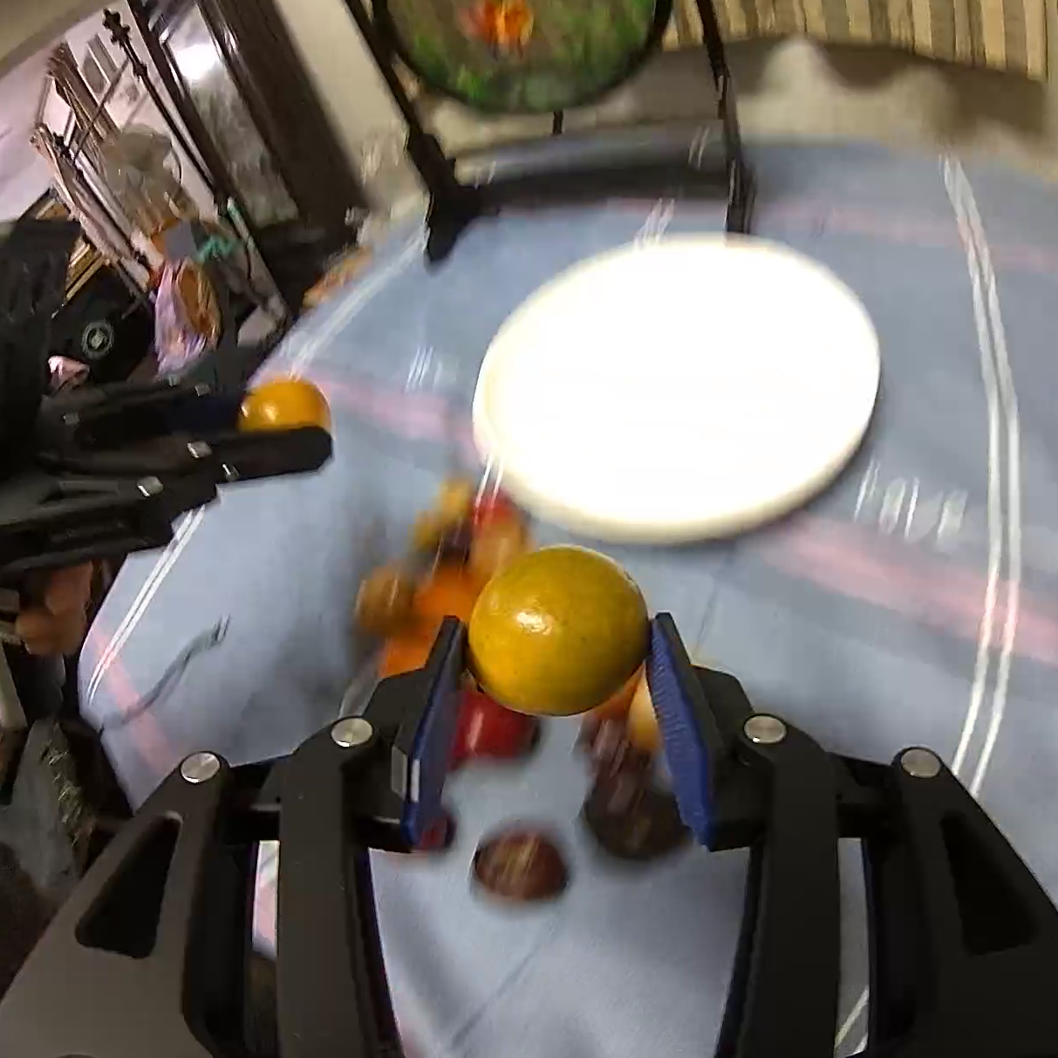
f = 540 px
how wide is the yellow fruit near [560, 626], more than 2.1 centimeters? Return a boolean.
true
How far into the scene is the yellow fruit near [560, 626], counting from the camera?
about 103 millimeters
